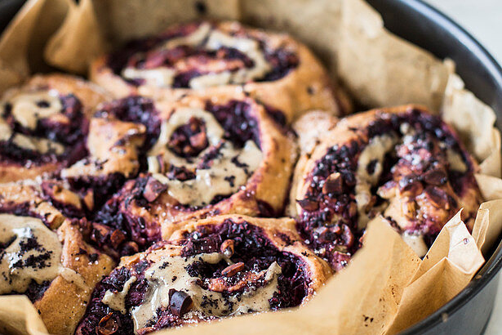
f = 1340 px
1. Along its longest axis, how long is the golden brown crust at (269,93)? Answer in a sentence.
It comes to about 11.8 cm.
2. For the golden brown crust at (269,93) and the baked dough spiral at (205,278), whose distance to the camera is larger? Tell me briefly.
The golden brown crust.
3. How long is the baked dough spiral at (205,278), as best you can tell? Tell me briefly.
8.6 cm end to end.
